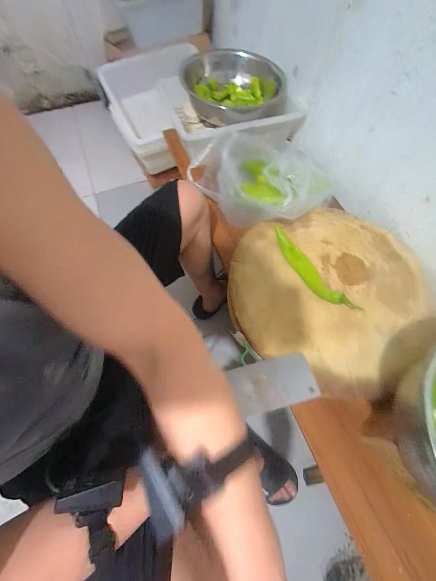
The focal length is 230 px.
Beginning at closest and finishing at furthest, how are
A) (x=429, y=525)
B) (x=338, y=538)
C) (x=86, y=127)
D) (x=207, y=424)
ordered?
(x=207, y=424)
(x=429, y=525)
(x=338, y=538)
(x=86, y=127)

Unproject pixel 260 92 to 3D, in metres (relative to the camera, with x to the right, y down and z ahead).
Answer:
(0.144, -0.676, 0.789)

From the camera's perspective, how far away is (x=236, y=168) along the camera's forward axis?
2.185 ft

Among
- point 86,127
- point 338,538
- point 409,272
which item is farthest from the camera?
point 86,127

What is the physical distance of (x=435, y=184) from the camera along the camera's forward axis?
1.648 feet

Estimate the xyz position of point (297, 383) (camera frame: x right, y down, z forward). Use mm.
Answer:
(147, 172, 427)

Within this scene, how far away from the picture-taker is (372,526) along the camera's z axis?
41.1 centimetres

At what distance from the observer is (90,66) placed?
1.100 metres

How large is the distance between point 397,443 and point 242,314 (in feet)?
1.091

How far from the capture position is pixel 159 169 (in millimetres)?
1002

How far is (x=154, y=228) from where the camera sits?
1.645ft

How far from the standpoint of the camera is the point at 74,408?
0.320 metres

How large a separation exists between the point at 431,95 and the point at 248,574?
0.773 metres

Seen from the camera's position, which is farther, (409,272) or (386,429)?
(409,272)

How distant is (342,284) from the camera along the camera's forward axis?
533mm

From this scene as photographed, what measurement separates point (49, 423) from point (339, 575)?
0.808 meters

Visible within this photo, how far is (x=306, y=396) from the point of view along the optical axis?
1.370 ft

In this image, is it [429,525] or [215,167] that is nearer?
[429,525]

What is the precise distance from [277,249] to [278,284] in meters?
0.089

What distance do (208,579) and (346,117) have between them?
3.310 feet

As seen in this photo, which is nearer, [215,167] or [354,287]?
[354,287]

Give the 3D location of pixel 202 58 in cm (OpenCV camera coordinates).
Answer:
(-4.6, -69.4, 69.2)

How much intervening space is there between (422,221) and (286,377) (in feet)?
1.607
